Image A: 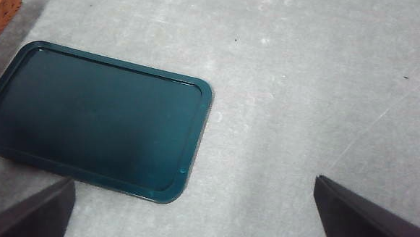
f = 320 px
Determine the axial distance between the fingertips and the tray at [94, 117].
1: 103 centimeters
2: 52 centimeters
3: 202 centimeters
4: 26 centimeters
4
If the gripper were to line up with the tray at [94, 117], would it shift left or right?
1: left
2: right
1
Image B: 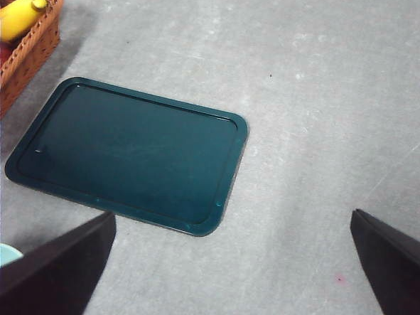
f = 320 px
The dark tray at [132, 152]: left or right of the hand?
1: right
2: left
2
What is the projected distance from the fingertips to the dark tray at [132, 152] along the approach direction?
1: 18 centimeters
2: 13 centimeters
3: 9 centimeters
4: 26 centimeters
4
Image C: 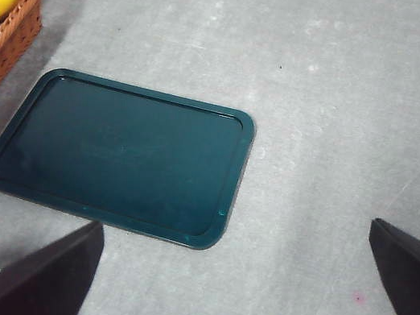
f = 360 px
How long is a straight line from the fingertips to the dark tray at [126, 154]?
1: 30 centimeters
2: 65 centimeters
1
